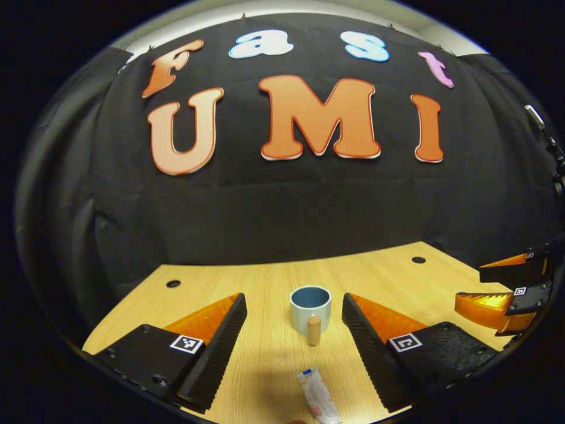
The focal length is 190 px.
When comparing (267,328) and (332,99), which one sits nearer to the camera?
(267,328)

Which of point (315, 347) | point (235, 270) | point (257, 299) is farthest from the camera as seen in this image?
point (235, 270)

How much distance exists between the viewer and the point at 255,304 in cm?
42.4

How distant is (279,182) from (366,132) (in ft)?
1.142

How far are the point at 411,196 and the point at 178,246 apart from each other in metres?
0.933

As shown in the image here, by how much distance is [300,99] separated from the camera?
495mm

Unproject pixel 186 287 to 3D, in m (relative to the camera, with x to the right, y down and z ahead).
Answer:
(-0.317, 0.275, 0.513)

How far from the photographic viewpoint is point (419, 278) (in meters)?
0.410

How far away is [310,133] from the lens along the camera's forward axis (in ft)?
1.754

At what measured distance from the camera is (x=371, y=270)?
20.67 inches

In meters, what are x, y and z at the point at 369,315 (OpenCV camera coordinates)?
(0.059, 0.081, 0.100)

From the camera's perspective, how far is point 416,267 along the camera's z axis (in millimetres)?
475

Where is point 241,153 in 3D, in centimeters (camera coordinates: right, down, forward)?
(-13.2, -20.9, 56.2)

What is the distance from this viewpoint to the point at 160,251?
2.202 feet

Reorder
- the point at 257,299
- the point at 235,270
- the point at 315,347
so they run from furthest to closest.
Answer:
the point at 235,270, the point at 257,299, the point at 315,347

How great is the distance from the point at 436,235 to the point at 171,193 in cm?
112.1

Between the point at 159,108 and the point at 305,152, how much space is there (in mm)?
585

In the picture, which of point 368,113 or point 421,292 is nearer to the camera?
point 421,292

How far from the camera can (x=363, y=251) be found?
0.662 meters

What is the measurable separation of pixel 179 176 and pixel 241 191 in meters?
0.233

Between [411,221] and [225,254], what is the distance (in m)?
0.737

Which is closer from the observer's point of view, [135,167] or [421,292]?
[421,292]

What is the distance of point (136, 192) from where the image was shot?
588 mm
